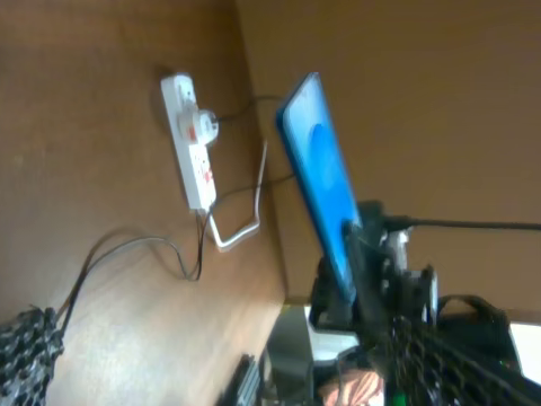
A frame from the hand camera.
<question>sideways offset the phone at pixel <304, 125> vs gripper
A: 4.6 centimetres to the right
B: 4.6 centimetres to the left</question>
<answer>A</answer>
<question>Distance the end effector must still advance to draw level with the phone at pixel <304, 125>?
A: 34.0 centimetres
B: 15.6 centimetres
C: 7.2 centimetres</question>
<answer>B</answer>
